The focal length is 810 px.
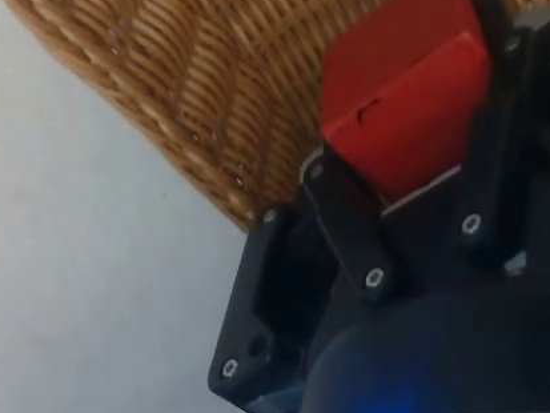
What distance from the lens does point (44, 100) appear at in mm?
347

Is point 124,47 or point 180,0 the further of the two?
point 180,0

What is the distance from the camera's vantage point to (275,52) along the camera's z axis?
320mm

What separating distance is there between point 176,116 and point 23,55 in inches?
3.50

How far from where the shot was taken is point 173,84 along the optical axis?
0.286 m

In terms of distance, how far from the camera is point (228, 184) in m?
0.296

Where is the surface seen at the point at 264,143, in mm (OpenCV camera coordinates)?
(-4, -25, 317)

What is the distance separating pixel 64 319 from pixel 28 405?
0.076m

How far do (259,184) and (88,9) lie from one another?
9.0cm

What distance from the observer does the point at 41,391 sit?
0.469m

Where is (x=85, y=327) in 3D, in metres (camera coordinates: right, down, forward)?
(-0.099, 0.063, 0.437)

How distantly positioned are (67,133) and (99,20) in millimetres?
102

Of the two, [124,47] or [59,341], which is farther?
[59,341]

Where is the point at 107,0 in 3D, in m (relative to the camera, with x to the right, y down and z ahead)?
(-0.055, -0.068, 0.270)

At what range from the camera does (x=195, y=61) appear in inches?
11.68

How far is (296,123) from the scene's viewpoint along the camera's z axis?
33.6 centimetres

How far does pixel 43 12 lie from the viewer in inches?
9.80

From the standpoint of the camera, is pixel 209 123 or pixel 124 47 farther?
pixel 209 123

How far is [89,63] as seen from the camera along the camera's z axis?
0.862 feet

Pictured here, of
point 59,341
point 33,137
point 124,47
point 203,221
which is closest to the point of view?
point 124,47

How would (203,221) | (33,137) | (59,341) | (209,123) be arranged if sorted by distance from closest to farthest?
1. (209,123)
2. (33,137)
3. (203,221)
4. (59,341)

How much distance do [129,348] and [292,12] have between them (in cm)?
22.4

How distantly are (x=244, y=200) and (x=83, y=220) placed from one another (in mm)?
119
